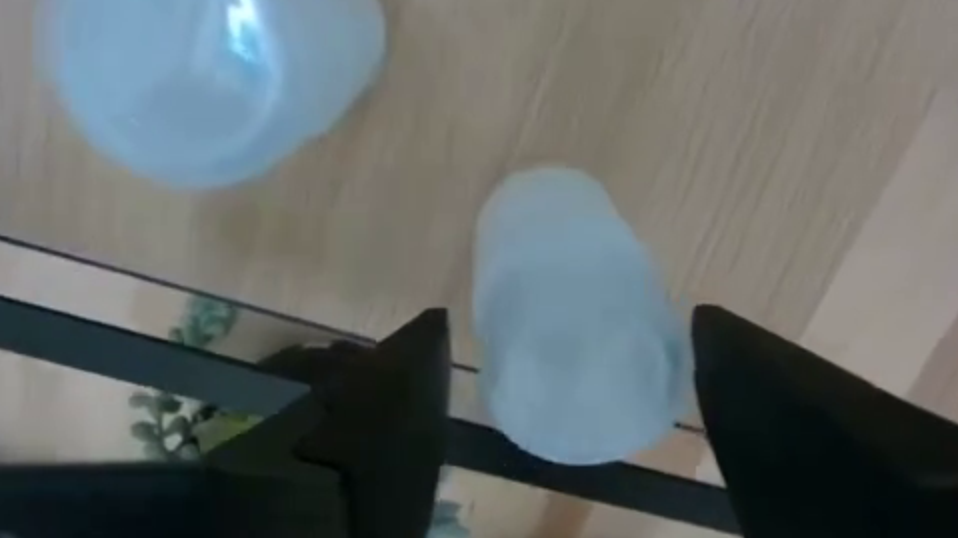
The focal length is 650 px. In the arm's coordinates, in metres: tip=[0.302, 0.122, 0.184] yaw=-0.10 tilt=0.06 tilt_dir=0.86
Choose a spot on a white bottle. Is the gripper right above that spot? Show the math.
White bottle: at (551, 371)
Spot straight below the gripper: (569, 338)
Offset right in the image ≈ -0.005 m
Offset up in the image ≈ 0.002 m
Image right, in the arm's axes = (cos(yaw), sin(yaw)) = (cos(-0.10), sin(-0.10)) = (0.995, -0.100)
Image up, in the arm's axes = (-sin(yaw), cos(yaw)) = (0.100, 0.995)
Move = offset right × image right + offset up × image up = -0.005 × (0.995, -0.100) + 0.002 × (0.100, 0.995) = (-0.005, 0.002) m
Goal = tip + move = (0.302, 0.122) + (-0.005, 0.002) = (0.297, 0.124) m
Distance to move = √((-0.005)² + 0.002²) = 0.005 m
Lined up (within 0.02 m)? 0.005 < 0.02, so yes
